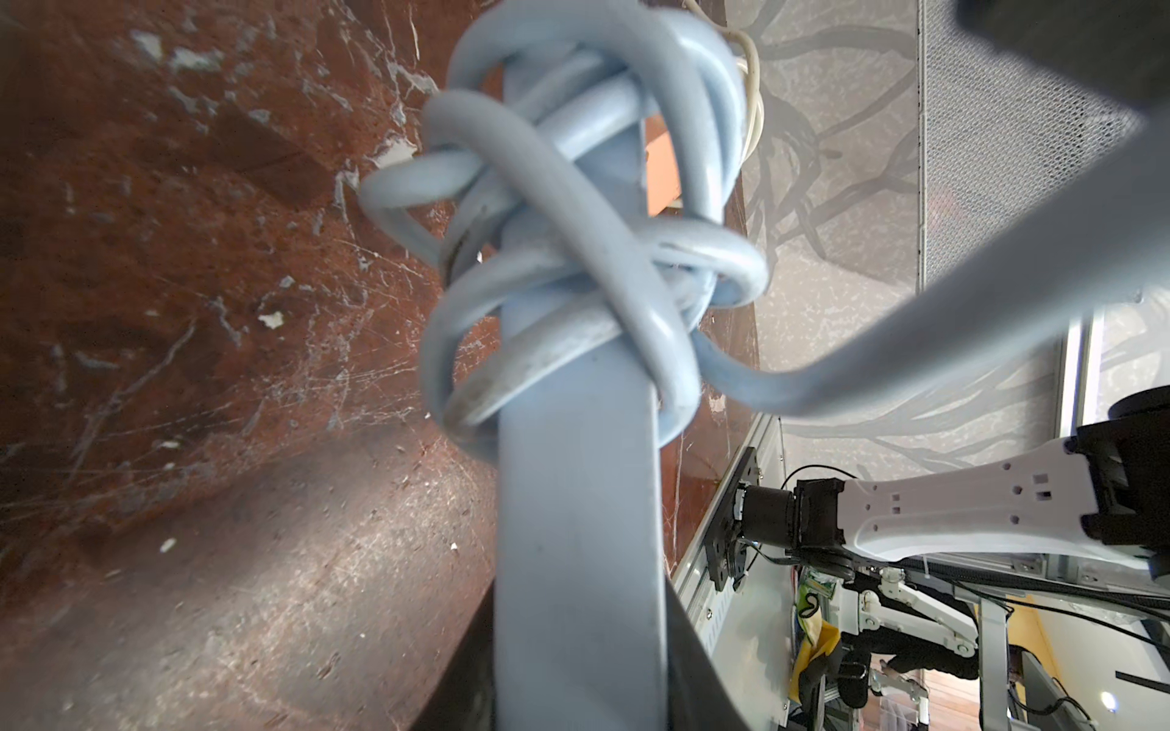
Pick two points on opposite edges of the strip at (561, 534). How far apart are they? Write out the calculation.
Real span ≈ 2.6 cm
Opposite edges: (497, 534), (661, 534)
Span in the image = 661 - 497 = 164 px
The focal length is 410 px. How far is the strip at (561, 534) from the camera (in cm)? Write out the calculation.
Depth = focal length * real span / span in the image = 410 * 2.6 / 164 = 6.5 cm
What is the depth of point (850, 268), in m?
0.647
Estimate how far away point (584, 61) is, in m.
0.066
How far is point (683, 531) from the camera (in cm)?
39.9
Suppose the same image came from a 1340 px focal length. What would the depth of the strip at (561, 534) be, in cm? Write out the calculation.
Depth = focal length * real span / span in the image = 1340 * 2.6 / 164 = 21.2 cm
